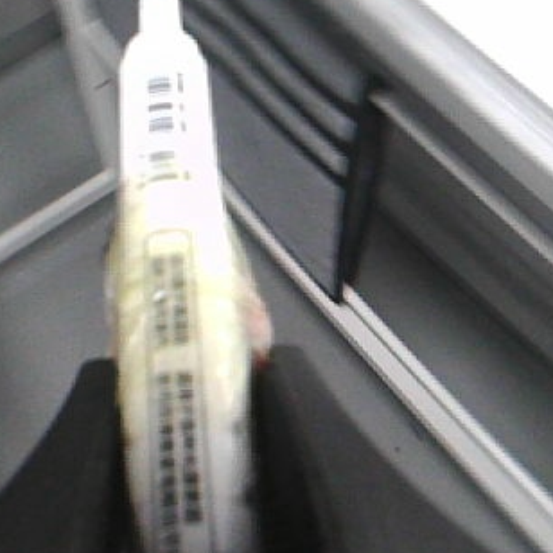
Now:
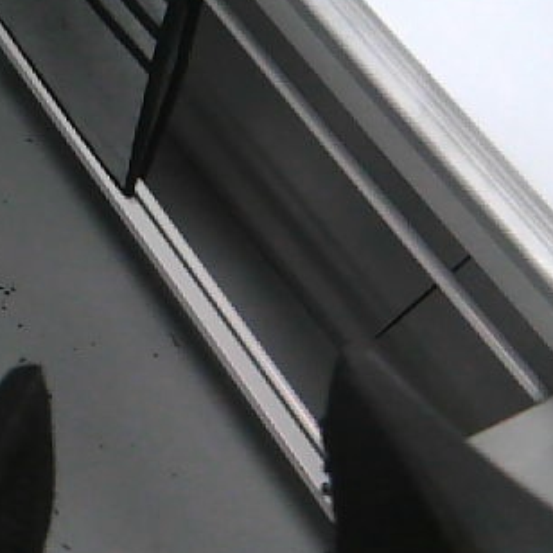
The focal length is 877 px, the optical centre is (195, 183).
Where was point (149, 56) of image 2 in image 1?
[341, 172]
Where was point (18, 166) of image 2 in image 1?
hidden
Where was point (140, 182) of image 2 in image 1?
[348, 288]
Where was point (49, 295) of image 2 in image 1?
hidden
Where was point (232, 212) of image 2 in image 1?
[456, 289]
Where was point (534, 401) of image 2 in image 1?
out of view
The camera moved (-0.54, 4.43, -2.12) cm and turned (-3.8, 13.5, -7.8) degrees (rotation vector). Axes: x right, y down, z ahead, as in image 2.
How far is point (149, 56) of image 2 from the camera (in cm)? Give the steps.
Same point in image 1: (341, 172)
Lens distortion: small
With the camera's turn undone = (341, 172) rotated by (3.8, -13.5, 7.8) degrees = (138, 120)
Parallax in y = 120 − 56 = 64 px
Pixels from centre = 120 − 183 = -63 px
Depth = (focal length × move down − pixels from centre × move ahead) ÷ parallax = (877 × 4.43 − (-63) × (-2.12)) ÷ 64 = (3885.11 − 133.56) ÷ 64 = 3751.55 ÷ 64 = 58.6 cm
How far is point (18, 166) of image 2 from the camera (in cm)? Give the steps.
Same point in image 1: hidden, so can't triangulate
Estimated depth ≈ 121.1 cm
